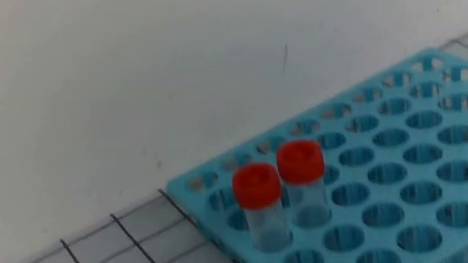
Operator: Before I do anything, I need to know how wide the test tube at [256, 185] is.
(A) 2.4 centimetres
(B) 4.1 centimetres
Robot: A
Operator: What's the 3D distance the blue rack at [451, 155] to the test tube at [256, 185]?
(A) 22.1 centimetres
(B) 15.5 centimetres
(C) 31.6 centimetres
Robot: B
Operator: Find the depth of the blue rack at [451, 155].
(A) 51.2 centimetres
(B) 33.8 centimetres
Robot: A
